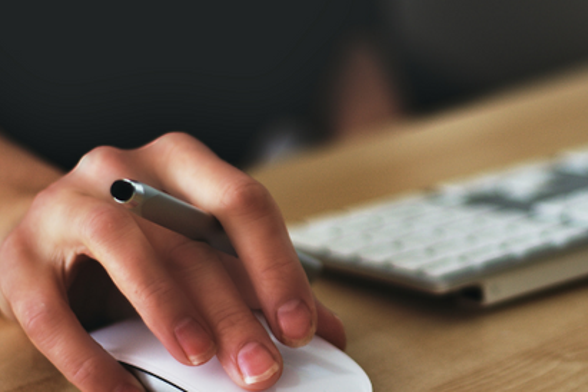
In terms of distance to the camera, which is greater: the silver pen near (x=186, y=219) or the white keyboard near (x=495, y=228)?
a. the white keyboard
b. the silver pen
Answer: a. the white keyboard
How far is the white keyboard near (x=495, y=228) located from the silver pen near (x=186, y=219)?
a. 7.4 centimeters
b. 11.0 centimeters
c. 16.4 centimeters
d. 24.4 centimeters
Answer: d. 24.4 centimeters
